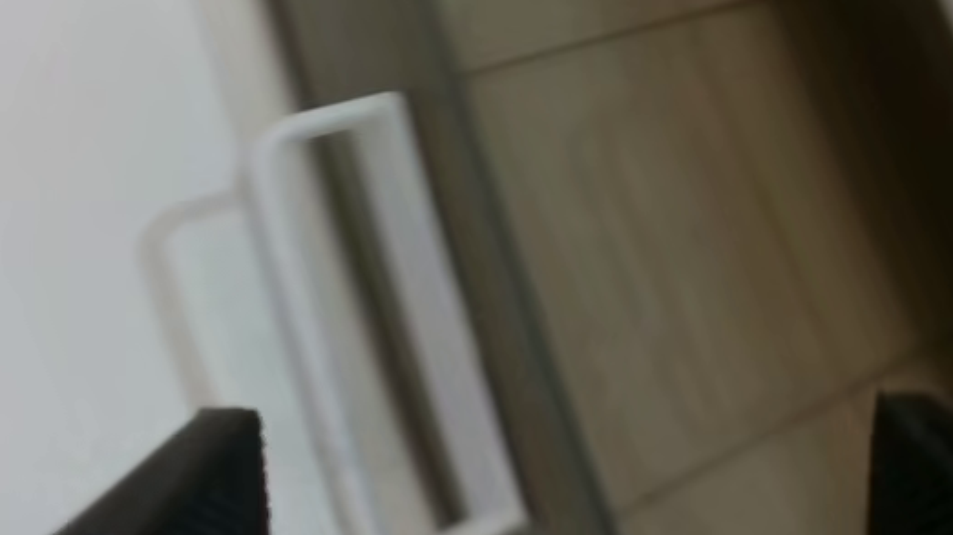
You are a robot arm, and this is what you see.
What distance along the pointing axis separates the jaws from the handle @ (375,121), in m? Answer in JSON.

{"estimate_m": 0.129}

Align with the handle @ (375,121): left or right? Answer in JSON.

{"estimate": "left"}

